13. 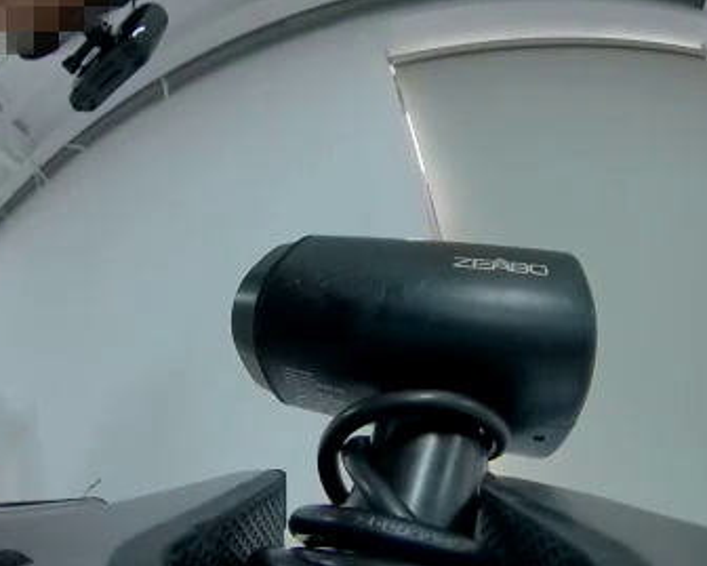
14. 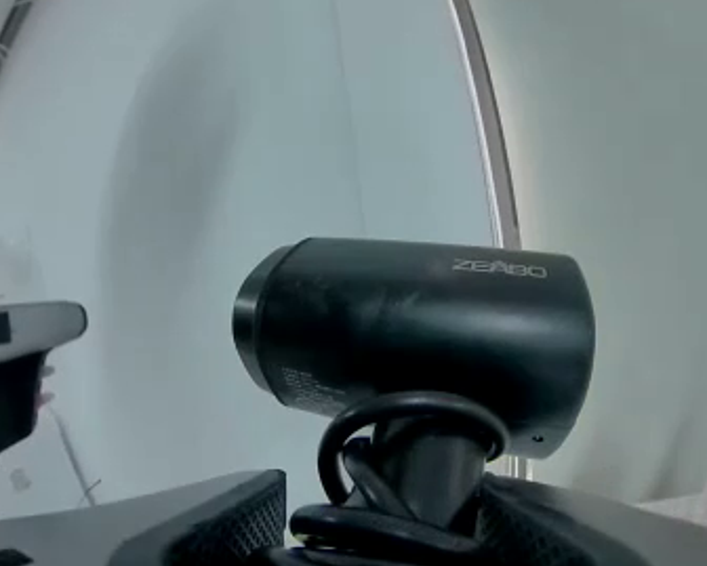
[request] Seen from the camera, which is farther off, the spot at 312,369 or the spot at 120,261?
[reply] the spot at 120,261
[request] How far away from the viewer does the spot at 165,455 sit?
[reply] 17.4 inches
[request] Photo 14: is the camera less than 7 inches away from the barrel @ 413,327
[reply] yes
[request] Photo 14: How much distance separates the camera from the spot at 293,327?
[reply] 4.4 inches
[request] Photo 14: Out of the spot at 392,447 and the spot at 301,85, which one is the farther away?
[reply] the spot at 301,85
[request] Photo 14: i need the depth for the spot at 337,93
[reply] 10.9 inches
